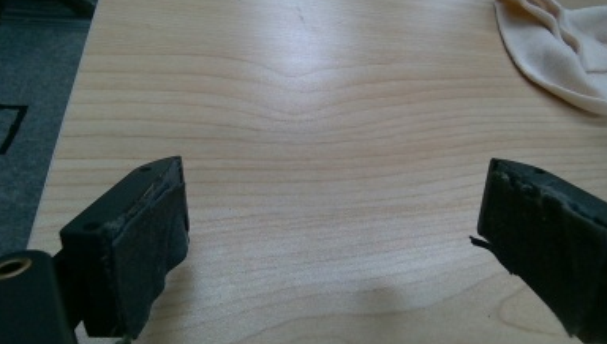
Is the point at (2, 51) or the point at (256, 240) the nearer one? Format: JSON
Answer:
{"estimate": "point at (256, 240)"}
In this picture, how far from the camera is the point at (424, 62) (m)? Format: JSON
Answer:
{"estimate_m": 0.195}
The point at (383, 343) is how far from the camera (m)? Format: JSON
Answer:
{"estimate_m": 0.104}
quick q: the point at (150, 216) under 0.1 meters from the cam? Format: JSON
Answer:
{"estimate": true}
